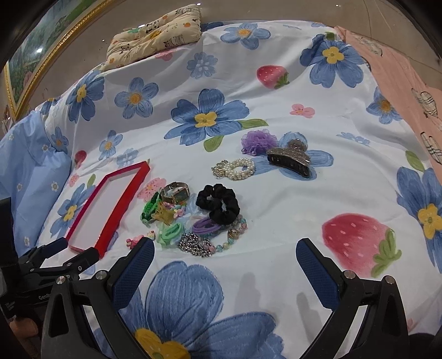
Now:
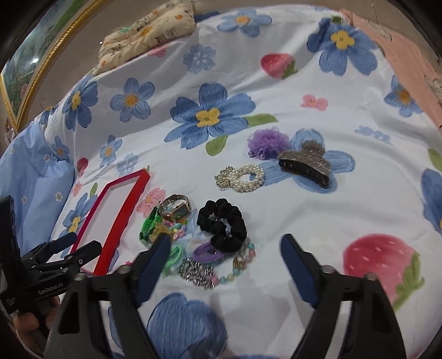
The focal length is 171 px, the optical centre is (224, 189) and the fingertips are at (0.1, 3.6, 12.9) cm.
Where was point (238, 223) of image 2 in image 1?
[232, 201]
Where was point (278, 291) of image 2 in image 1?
[268, 255]
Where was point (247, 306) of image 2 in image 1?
[241, 268]
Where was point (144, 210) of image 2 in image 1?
[144, 196]
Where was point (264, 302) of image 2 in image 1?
[256, 264]
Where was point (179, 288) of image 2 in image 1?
[179, 257]
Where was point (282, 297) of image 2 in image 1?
[272, 259]
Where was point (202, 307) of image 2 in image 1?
[200, 271]
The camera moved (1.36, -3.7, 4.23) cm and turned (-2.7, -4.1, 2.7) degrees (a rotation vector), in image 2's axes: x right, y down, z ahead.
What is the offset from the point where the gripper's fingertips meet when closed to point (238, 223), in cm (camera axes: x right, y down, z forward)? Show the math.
In image 1: (232, 201)
Lens distortion: small
Corrected for the turn = (232, 201) rotated by (2.7, 4.1, -2.7) degrees = (245, 192)
Disparity in y = 192 − 223 = -31 px
Pixels from centre = 192 − 189 = 3 px
Depth = (focal length × move down − pixels from centre × move ahead) ÷ disparity = (171 × (-3.7) − 3 × 4.23) ÷ (-31) = (-632.7 − 12.69) ÷ (-31) = -645.39 ÷ (-31) = 20.8 cm
Right of the camera ≈ 1.7 cm
Down from the camera ≈ 4.3 cm
From the fingertips = (right, down, depth) − fingertips = (1.7, 4.3, 20.8) − (0.1, 3.6, 12.9) = (1.6, 0.7, 7.9) cm
Between the fingers? no
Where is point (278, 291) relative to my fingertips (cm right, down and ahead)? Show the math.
In image 1: (268, 255)
Lens distortion: too large to triangulate
Estimated depth ≈ 14.4 cm
Right of the camera ≈ 5.4 cm
Down from the camera ≈ 10.4 cm
From the fingertips = (right, down, depth) − fingertips = (5.4, 10.4, 14.4) − (0.1, 3.6, 12.9) = (5.3, 6.8, 1.5) cm
Between the fingers? no
